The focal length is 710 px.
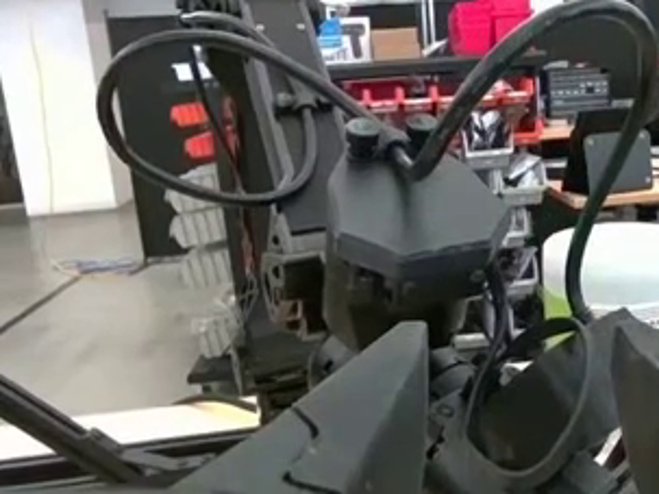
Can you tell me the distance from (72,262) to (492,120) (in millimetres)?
3824

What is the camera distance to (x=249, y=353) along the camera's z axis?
0.592 meters

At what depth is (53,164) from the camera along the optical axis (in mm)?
5836

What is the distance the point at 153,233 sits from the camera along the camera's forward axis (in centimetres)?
482.9

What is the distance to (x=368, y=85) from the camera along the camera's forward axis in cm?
217.4

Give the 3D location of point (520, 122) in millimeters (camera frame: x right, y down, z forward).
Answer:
(604, -391, 2138)

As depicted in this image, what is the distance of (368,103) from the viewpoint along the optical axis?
2.169 metres

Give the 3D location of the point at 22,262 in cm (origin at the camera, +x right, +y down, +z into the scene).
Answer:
(-208.0, 9.8, 528.6)

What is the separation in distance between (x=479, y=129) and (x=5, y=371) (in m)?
2.463

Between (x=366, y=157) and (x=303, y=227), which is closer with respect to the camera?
(x=366, y=157)

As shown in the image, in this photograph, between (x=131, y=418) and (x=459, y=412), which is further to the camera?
(x=131, y=418)

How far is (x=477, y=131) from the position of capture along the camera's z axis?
2.097m

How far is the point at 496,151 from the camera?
6.844ft

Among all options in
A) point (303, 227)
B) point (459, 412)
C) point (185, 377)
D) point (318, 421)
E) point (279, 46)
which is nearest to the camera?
point (318, 421)

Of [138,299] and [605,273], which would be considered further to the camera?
[138,299]

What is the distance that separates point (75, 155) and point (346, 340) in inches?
233.43

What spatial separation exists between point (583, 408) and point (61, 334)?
12.832 ft

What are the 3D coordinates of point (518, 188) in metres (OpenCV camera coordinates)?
(0.585, -0.181, 2.101)

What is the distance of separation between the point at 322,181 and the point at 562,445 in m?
0.187

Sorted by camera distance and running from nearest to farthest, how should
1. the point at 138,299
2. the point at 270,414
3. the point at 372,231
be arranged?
the point at 372,231, the point at 270,414, the point at 138,299

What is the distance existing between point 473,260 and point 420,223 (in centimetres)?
2.1

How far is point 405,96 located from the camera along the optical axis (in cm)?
216.3

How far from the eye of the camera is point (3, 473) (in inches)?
26.64
